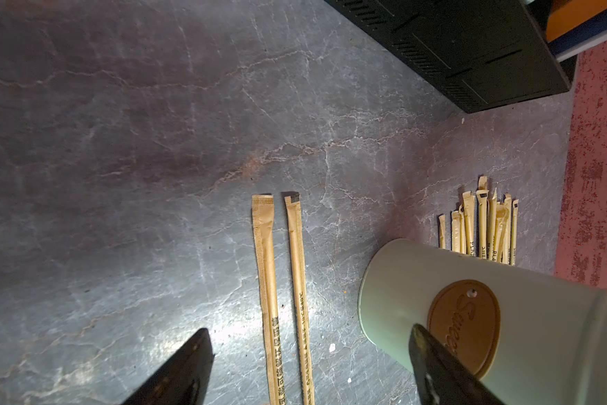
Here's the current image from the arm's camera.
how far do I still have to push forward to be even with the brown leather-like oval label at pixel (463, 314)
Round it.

0.04 m

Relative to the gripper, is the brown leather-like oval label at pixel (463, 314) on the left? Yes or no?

no

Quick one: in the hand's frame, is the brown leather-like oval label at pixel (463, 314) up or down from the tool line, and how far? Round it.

0.04 m down

